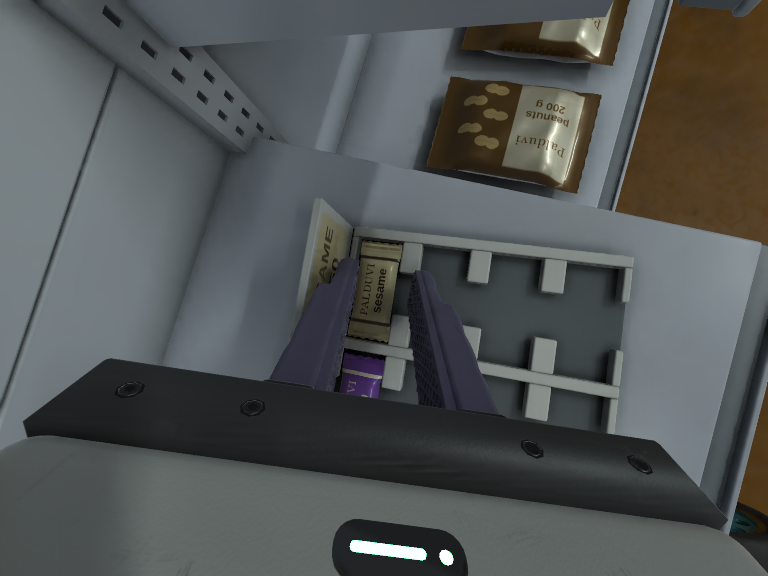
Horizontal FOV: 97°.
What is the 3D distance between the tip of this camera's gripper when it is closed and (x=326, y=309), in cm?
7.7

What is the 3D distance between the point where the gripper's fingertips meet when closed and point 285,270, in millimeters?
91

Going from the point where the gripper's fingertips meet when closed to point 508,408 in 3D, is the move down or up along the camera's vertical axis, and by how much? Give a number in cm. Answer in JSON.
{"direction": "down", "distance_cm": 7.8}

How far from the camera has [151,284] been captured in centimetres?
24.5

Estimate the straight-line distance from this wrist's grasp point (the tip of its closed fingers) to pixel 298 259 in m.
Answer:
0.084

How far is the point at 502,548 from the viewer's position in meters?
0.051

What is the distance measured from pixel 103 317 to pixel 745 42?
135.7 cm

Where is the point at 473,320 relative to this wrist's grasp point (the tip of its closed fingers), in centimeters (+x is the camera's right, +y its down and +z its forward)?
(5.8, 2.4, 1.3)

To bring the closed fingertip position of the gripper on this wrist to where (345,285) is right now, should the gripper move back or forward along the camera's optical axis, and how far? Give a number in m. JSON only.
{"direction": "back", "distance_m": 0.047}

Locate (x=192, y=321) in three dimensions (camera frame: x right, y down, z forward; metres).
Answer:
(-0.151, 0.026, 0.271)

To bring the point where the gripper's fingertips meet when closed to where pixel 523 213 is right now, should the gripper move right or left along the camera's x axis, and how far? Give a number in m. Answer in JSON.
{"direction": "right", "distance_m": 0.094}

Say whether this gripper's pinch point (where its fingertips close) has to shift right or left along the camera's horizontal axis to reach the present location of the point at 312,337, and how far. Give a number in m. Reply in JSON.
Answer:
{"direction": "left", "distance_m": 0.024}

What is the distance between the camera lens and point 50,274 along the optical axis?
0.603 feet

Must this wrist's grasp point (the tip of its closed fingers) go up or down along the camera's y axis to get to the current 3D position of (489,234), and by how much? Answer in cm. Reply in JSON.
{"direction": "up", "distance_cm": 3.3}

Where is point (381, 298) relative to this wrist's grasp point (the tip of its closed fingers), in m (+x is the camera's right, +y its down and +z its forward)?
(-0.002, 0.010, 0.015)

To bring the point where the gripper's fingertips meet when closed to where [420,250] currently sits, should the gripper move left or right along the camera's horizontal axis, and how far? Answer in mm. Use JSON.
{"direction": "right", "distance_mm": 24}

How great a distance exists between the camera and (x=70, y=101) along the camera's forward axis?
171 millimetres

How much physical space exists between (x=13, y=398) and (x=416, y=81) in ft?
1.587

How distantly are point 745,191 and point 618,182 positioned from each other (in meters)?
0.711

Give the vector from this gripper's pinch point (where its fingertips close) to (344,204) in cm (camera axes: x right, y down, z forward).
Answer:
(-2.9, -5.9, 4.7)
